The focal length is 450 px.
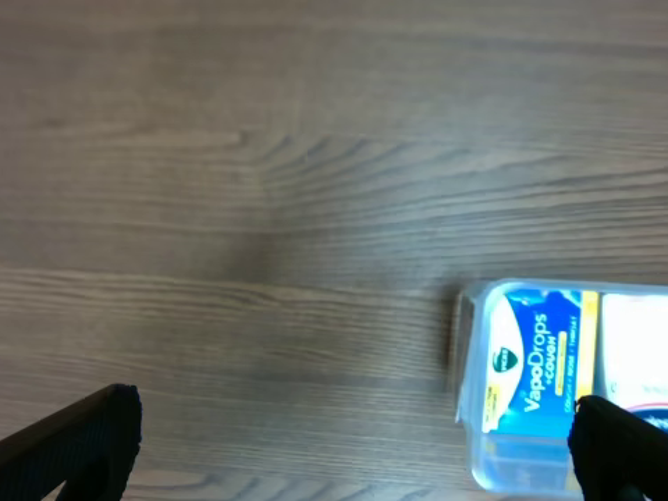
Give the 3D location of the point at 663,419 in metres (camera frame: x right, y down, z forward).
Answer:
(0.239, 0.123, 0.314)

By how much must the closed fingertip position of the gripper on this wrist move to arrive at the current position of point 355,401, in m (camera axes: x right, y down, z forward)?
(0.015, 0.090, 0.274)

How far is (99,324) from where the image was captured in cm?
37.8

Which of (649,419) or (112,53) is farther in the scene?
(112,53)

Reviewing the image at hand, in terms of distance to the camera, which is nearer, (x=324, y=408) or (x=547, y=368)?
(x=547, y=368)

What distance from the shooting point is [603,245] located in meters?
0.36

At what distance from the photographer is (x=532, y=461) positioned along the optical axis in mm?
308

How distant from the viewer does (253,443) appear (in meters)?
0.37

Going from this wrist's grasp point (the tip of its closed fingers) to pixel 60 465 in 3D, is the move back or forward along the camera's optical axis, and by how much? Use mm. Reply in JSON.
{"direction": "back", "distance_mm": 23}

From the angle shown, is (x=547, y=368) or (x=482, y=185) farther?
(x=482, y=185)

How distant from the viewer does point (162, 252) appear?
37.4 cm

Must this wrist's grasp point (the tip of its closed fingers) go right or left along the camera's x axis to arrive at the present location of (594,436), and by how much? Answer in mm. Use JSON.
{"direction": "right", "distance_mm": 47}

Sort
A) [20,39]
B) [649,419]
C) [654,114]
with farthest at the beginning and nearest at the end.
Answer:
[20,39] → [654,114] → [649,419]

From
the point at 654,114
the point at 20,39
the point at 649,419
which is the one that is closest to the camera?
the point at 649,419

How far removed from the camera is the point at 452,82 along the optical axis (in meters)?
0.36

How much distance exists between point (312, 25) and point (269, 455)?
0.35 meters

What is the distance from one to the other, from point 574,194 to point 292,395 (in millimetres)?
282

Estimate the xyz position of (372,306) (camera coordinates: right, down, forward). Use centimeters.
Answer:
(3.2, 4.6, 36.7)

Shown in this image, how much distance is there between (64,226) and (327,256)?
0.711 ft

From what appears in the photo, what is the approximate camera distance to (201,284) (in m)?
0.37

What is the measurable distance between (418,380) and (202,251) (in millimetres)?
205

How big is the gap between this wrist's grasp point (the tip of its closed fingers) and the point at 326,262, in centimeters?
27.4

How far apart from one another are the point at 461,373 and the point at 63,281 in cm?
32.7

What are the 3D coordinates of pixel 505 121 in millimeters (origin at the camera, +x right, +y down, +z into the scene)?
(139, -104, 359)

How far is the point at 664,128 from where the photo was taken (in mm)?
353

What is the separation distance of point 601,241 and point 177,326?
35.4 centimetres

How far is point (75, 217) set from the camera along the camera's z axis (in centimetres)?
37.7
